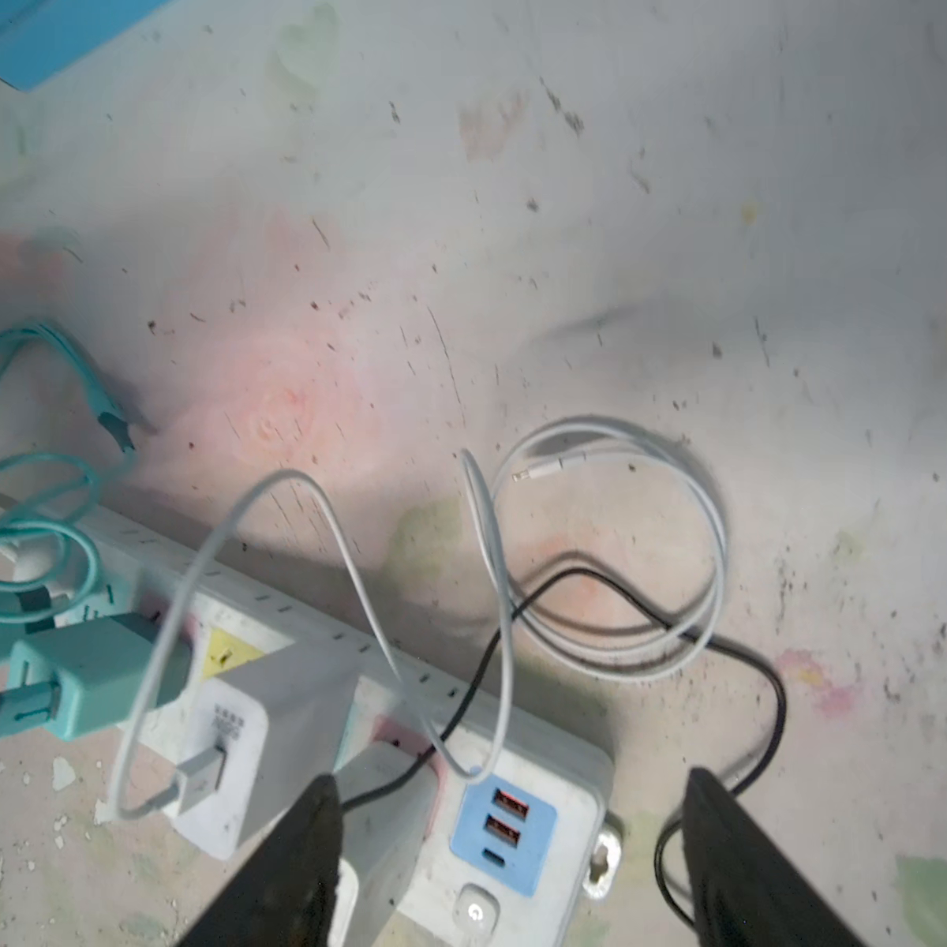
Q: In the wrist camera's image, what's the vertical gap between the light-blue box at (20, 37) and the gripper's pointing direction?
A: 16.1 cm up
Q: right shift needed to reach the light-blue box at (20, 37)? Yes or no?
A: No
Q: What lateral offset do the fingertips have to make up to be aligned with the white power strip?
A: 10.6 cm left
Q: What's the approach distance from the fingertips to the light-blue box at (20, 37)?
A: About 28.0 cm
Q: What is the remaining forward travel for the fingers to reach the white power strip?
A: About 11.2 cm
